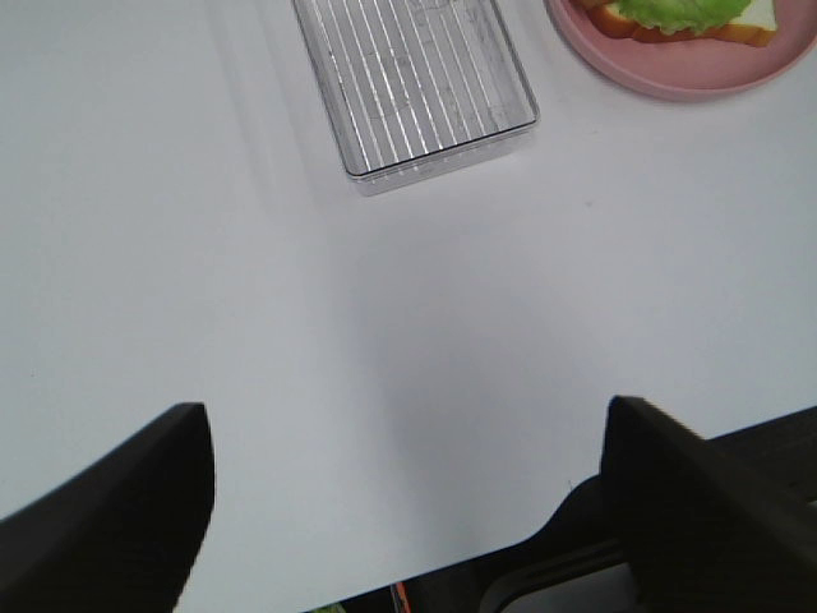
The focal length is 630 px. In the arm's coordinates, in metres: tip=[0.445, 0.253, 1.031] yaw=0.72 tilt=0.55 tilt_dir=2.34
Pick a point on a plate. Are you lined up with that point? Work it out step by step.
Plate: at (687, 70)
Going straight down, the gripper lands at: (409, 409)
Gap right in the image ≈ 0.199 m
Gap up in the image ≈ 0.243 m
Image right, in the arm's axes = (cos(yaw), sin(yaw)) = (cos(0.72), sin(0.72)) = (0.752, 0.659)
Image up, in the arm's axes = (-sin(yaw), cos(yaw)) = (-0.659, 0.752)
Move = gap right × image right + gap up × image up = 0.199 × (0.752, 0.659) + 0.243 × (-0.659, 0.752) = (-0.010, 0.314) m
Target = tip + move = (0.445, 0.253) + (-0.010, 0.314) = (0.435, 0.567) m
Distance to move = √((-0.010)² + 0.314²) = 0.314 m
Lined up (within 0.02 m)? 0.314 ≥ 0.02, so no
